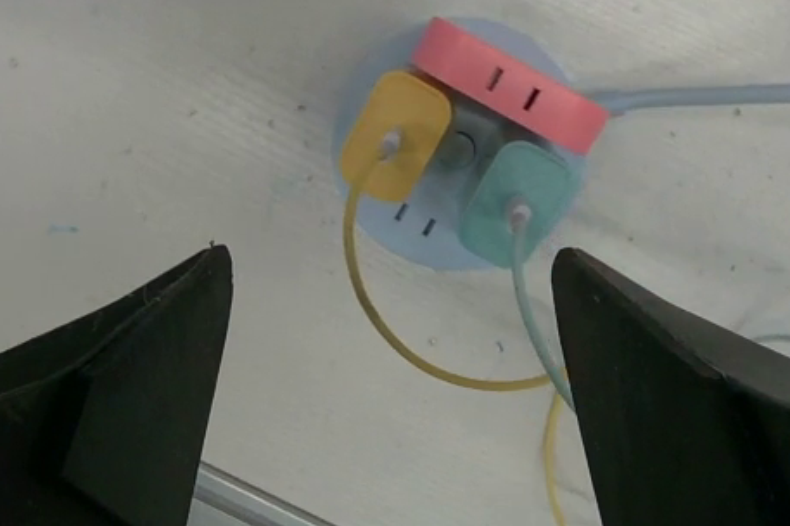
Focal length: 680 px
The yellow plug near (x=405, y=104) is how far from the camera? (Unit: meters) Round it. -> 0.22 m or so.
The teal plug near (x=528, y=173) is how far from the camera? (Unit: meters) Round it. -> 0.22 m or so.
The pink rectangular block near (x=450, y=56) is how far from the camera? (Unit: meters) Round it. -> 0.21 m or so.
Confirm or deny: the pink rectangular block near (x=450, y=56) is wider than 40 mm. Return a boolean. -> false
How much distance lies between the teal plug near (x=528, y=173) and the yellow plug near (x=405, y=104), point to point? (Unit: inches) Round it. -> The distance is about 2 in.
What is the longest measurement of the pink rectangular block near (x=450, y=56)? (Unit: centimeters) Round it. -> Looks like 6 cm.
